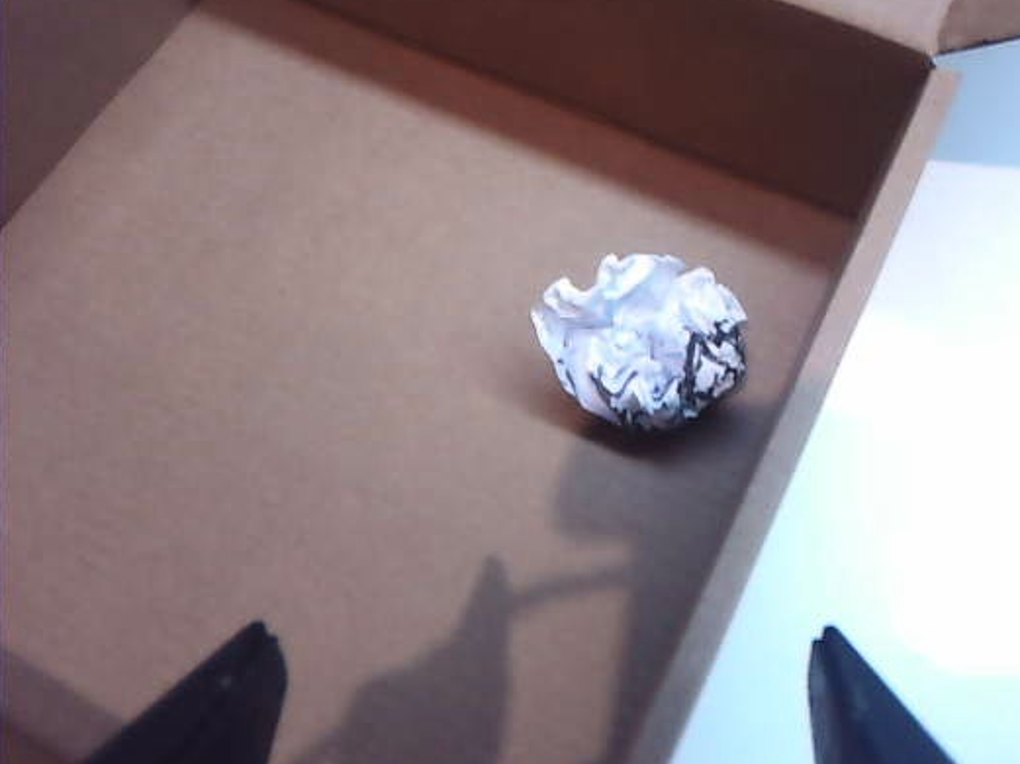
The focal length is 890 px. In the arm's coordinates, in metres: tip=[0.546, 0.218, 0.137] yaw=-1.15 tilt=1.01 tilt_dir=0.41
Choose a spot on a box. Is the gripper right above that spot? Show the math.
Box: pixel (333, 95)
Spot straight below the gripper: (588, 705)
Gap right in the picture ~ -0.074 m
Gap up in the picture ~ 0.148 m
Picture right, in the arm's axes = (cos(yaw), sin(yaw)) = (cos(-1.15), sin(-1.15)) = (0.408, -0.913)
Picture up, in the arm's axes = (-sin(yaw), cos(yaw)) = (0.913, 0.408)
Move = gap right * picture right + gap up * picture up = -0.074 * (0.408, -0.913) + 0.148 * (0.913, 0.408) = (0.105, 0.128) m
Target = tip + move = (0.546, 0.218) + (0.105, 0.128) = (0.651, 0.346) m
Distance to move = sqrt(0.105**2 + 0.128**2) = 0.166 m
Lined up (within 0.02 m)? 0.166 >= 0.02, so no
